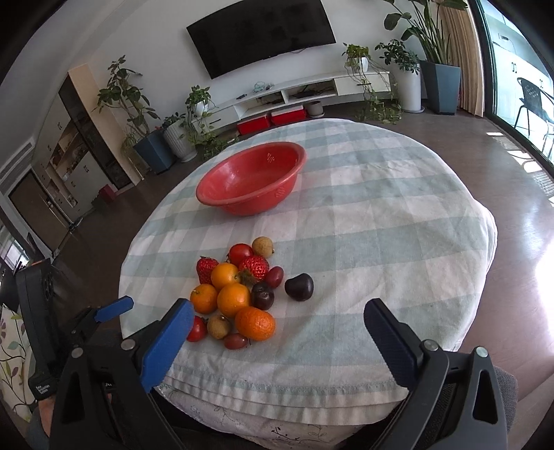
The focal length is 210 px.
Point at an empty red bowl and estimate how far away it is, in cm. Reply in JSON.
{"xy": [252, 178], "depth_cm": 41.3}
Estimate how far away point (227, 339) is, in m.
0.200
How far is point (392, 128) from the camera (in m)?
1.349
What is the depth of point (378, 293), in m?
0.195
